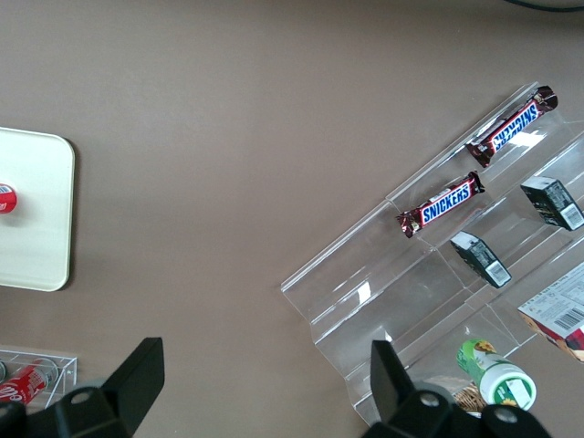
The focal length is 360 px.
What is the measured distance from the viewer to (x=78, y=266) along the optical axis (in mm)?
618

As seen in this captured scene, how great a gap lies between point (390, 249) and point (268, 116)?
0.295 m

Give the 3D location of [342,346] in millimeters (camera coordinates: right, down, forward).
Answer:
(76, 221, 614)

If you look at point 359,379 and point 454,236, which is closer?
point 454,236

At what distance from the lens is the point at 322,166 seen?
23.33 inches

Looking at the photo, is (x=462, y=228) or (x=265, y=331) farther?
(x=265, y=331)

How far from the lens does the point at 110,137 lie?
0.590m

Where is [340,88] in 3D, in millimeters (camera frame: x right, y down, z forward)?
(68, -202, 574)

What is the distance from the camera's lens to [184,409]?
2.129ft

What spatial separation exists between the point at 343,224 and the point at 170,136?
31.7cm

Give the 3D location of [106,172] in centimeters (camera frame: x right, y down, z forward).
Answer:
(-31.4, -7.3, 59.8)

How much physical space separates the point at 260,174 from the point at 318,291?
0.719ft

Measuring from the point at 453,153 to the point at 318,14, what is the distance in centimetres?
30.3

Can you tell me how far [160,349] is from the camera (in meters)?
0.133

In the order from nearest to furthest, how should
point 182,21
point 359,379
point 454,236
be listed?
point 454,236 → point 182,21 → point 359,379

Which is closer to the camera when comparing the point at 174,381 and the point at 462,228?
the point at 462,228

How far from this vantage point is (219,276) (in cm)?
61.7

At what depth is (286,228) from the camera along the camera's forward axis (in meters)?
0.607

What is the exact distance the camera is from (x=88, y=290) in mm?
623

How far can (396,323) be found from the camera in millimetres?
619

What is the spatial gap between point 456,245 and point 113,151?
0.549 meters

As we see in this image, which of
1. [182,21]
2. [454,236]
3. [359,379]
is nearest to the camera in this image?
[454,236]

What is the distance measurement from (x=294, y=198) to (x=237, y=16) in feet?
0.962
